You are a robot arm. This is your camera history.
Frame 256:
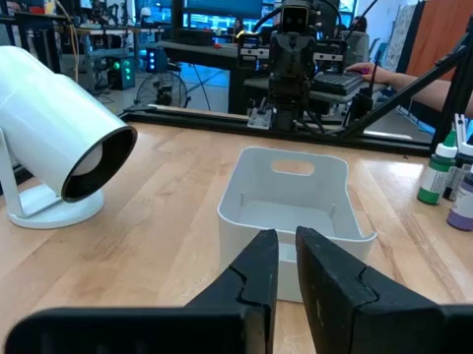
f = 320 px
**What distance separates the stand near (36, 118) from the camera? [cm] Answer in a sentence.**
In this image, the depth of the stand near (36, 118) is roughly 32.5cm.

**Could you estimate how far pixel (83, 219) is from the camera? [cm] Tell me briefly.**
Pixel (83, 219) appears at a camera distance of 39.2cm.

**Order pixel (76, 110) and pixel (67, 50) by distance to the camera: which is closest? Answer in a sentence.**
Pixel (76, 110) and pixel (67, 50) differ in depth, and the closer of them is pixel (76, 110).

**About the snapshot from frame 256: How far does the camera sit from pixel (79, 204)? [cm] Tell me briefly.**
Looking through the camera, pixel (79, 204) is about 40.6cm away.

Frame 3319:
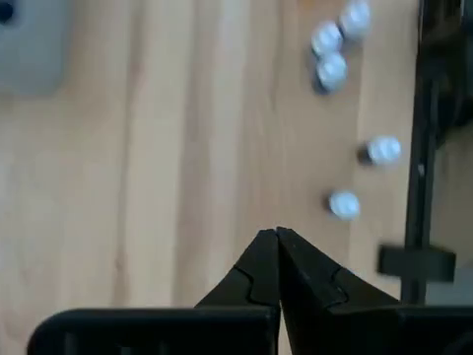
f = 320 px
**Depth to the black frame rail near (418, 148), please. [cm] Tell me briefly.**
The depth of the black frame rail near (418, 148) is 25.5cm.

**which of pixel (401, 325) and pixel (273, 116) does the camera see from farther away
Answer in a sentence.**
As for pixel (401, 325) and pixel (273, 116), the farther away is pixel (273, 116).

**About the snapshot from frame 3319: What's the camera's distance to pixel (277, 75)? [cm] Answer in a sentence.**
The distance between the camera and pixel (277, 75) comes out to 25.5cm.

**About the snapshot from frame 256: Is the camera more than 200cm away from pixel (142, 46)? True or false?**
true

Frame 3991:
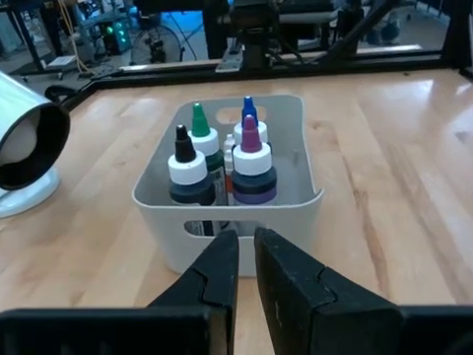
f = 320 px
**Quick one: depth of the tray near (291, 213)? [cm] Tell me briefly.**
The tray near (291, 213) lies at roughly 21.2cm from the camera.

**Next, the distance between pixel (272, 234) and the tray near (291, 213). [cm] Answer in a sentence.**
The real-world distance between pixel (272, 234) and the tray near (291, 213) is approximately 11.5cm.

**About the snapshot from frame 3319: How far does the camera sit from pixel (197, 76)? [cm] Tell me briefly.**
Pixel (197, 76) appears at a camera distance of 25.6cm.

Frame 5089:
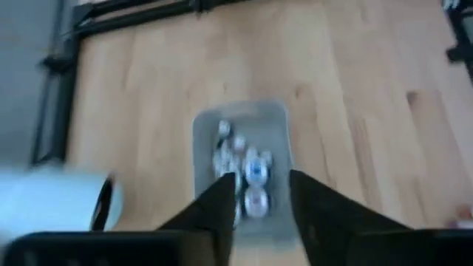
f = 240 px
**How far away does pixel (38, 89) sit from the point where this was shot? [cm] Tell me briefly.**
The depth at pixel (38, 89) is 51.5cm.

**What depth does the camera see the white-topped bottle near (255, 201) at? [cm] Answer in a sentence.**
From where the picture was taken, the white-topped bottle near (255, 201) is about 36.0cm away.

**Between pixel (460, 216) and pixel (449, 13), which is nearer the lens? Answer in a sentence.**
Between pixel (460, 216) and pixel (449, 13), the nearer to the camera turns out to be pixel (460, 216).

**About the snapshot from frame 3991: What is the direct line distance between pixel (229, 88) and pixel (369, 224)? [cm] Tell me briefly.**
The distance from pixel (229, 88) to pixel (369, 224) is 43.3cm.

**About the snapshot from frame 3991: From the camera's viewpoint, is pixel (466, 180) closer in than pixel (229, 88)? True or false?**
true

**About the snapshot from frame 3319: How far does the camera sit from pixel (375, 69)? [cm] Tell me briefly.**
Pixel (375, 69) sits 25.3cm from the camera.

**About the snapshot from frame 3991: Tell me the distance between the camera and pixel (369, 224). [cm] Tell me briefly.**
Pixel (369, 224) has a depth from the camera of 31.0cm.

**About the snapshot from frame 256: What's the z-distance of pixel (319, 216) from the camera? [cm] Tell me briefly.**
In camera coordinates, pixel (319, 216) has a depth of 43.5cm.

